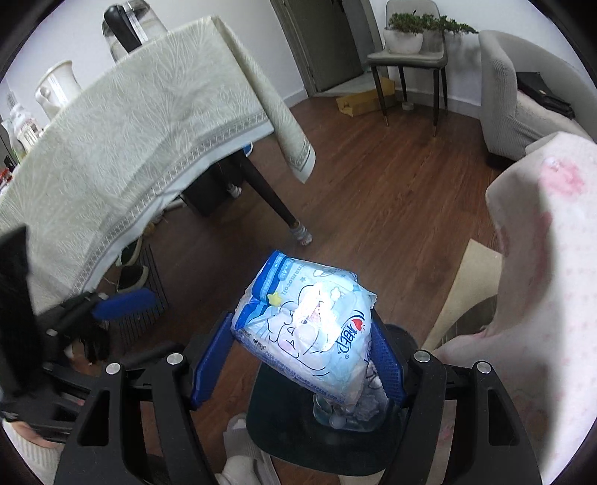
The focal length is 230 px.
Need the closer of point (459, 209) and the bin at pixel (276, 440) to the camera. bin at pixel (276, 440)
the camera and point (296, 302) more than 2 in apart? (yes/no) Yes.
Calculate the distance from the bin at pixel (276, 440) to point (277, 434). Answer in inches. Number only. 1
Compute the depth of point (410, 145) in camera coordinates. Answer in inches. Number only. 37
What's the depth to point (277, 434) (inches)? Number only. 12
